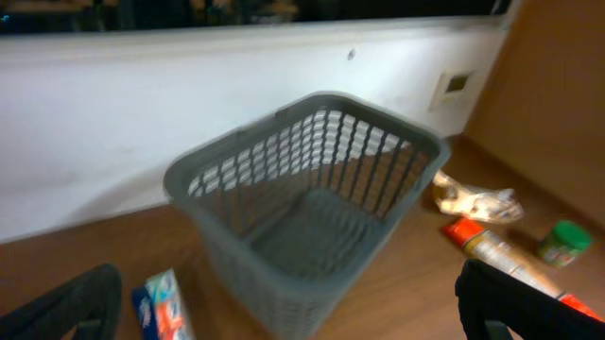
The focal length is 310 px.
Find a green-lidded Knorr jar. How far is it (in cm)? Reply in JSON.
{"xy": [568, 240], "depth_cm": 65.9}
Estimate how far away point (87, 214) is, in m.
0.673
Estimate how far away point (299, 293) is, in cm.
30.6
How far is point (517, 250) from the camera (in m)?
0.722
